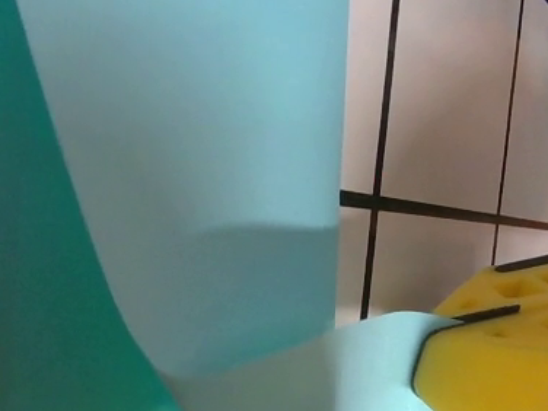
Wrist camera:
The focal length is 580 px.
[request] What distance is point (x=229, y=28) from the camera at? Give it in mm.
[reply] ~110 mm
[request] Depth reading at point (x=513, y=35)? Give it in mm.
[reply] ~229 mm
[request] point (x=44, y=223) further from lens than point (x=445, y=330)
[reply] no
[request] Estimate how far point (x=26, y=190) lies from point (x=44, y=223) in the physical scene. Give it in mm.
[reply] ~5 mm
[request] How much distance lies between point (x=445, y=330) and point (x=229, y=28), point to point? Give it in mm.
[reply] ~76 mm
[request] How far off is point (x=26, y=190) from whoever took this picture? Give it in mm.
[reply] ~82 mm
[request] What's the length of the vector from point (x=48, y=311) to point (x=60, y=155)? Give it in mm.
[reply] ~23 mm
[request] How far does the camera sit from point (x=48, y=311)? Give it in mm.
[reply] ~85 mm
